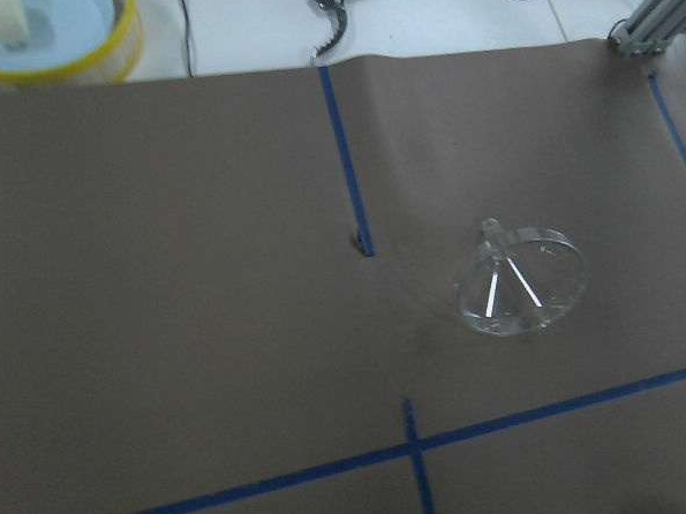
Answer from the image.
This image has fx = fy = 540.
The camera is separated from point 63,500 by 39.6 cm.
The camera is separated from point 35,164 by 48.0 cm.
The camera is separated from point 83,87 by 51.4 cm.
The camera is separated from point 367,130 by 54.7 cm.
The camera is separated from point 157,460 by 41.5 cm.
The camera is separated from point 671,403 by 49.8 cm.
